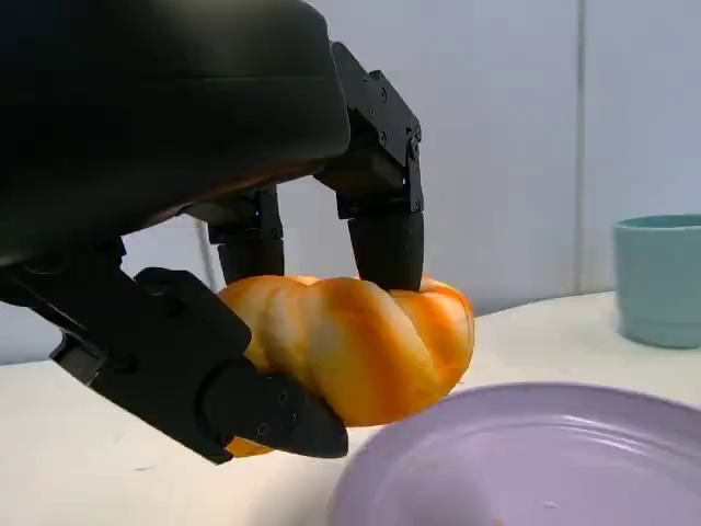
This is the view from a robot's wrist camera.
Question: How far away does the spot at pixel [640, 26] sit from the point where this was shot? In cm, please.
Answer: 38.4 cm

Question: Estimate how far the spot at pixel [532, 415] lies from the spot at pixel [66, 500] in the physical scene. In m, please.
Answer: 0.256 m

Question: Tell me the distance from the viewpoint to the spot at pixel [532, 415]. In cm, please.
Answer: 23.3 cm

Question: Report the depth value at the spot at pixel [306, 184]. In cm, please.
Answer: 42.1 cm

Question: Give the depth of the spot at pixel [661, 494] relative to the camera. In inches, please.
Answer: 7.2 in

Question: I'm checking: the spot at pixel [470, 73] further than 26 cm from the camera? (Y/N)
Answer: Y

